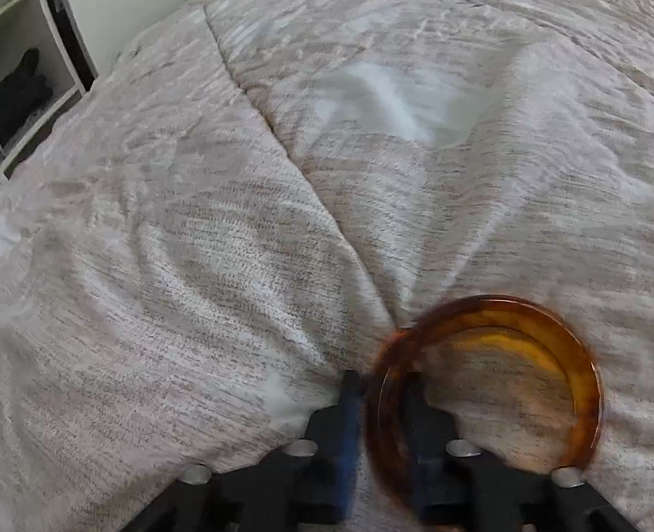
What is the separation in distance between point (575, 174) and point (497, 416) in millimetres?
109

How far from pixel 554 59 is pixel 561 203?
0.523 ft

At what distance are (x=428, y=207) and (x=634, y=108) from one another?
18.5 centimetres

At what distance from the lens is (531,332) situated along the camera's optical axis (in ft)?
0.291

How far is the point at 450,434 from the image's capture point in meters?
0.076

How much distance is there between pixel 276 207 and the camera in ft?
0.439

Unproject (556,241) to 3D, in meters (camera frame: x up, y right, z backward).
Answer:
(0.010, 0.081, -0.103)

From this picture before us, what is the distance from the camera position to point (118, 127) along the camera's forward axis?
0.248 m

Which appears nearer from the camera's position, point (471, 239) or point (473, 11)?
point (471, 239)

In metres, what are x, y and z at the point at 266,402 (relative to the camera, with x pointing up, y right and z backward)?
(-0.037, -0.018, -0.088)

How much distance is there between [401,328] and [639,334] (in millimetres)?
84

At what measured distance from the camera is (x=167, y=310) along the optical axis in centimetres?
11.3

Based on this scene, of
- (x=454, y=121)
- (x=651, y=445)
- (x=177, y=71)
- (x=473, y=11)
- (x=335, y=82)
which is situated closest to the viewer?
(x=651, y=445)

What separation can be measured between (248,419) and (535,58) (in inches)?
10.53

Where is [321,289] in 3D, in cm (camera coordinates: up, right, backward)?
(-0.7, -0.2, -10.9)

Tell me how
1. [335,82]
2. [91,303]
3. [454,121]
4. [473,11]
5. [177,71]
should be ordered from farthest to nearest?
[177,71], [473,11], [335,82], [454,121], [91,303]

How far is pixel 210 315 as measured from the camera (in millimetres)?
109

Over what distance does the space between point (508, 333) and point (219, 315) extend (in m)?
0.092

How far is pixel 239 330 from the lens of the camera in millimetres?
104

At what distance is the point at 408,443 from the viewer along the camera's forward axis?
0.257ft

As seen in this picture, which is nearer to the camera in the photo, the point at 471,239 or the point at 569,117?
the point at 471,239

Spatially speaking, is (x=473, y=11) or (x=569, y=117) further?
(x=473, y=11)

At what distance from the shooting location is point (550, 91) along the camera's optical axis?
5.98 inches
